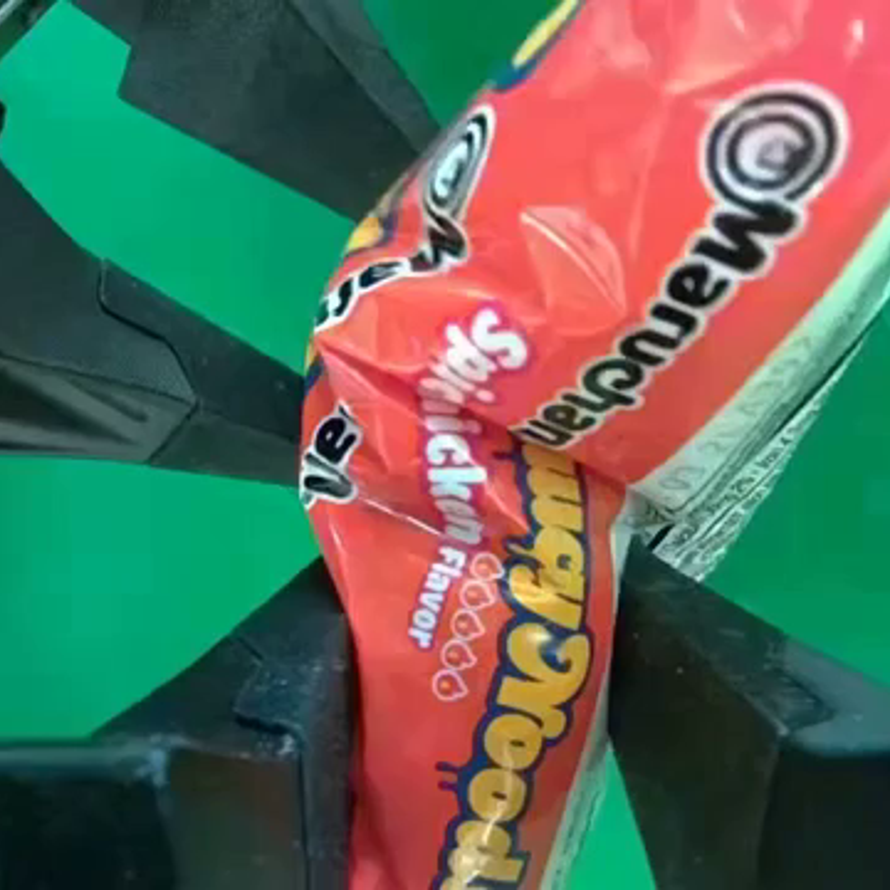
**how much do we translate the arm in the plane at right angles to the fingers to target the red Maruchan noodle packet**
right: 0.7 cm and up: 4.6 cm

